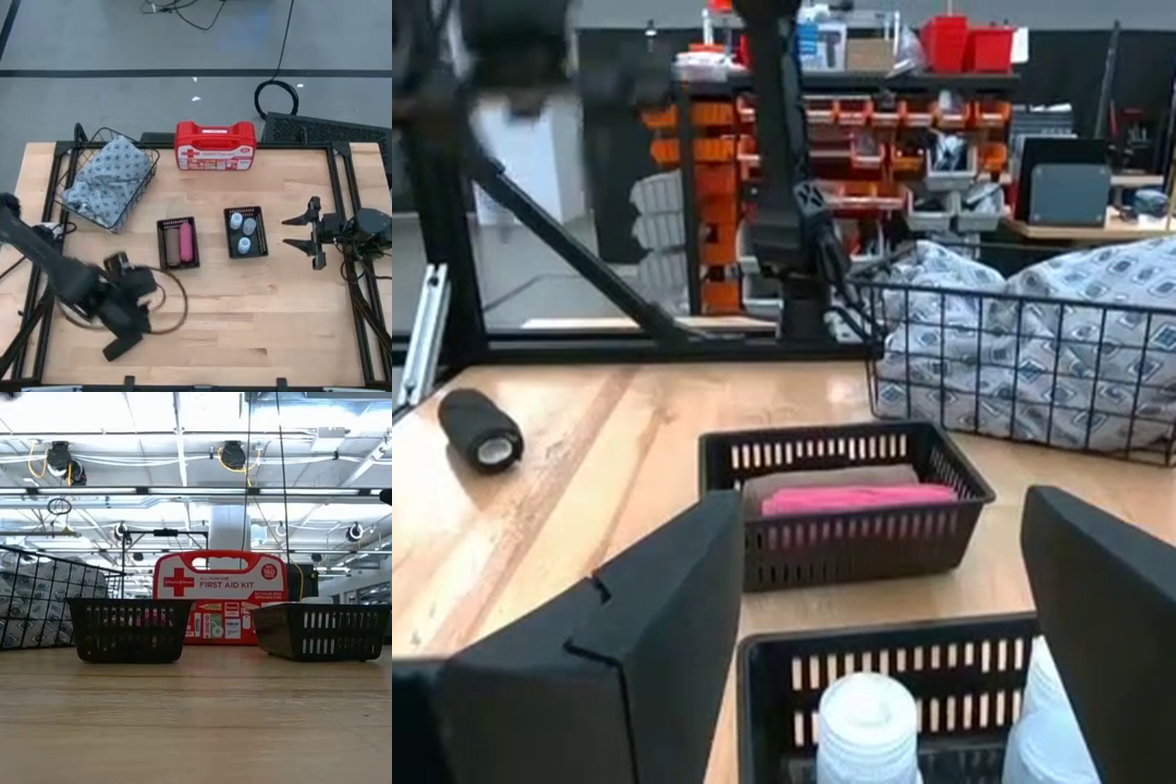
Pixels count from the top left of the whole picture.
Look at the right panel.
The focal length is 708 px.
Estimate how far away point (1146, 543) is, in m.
0.084
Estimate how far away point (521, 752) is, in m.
0.043
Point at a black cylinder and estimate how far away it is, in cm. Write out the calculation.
Location: (480, 425)
Edges: (456, 454), (501, 410)
Size in pixels = √((501 - 456)² + (454 - 410)²) = 63 px
Actual size ≈ 4.5 cm
Depth = focal length · actual size / size in pixels = 708 · 4.5 / 63 = 50.6 cm
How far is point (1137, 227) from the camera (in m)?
2.371
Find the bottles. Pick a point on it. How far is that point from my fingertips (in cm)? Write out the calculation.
Where the fingertips would meet: pixel (886, 523), depth ≈ 10.9 cm
Bottles: pixel (865, 730), depth ≈ 22.0 cm
Forward = object depth - fingertip depth = 22.0 - 10.9 = 11.1 cm
Right of the fingertips ≈ 0.4 cm
Down from the fingertips ≈ 8.4 cm
Straight-line distance = √(forward² + right² + down²) = √(11.1² + 0.4² + 8.4²) = 13.9 cm
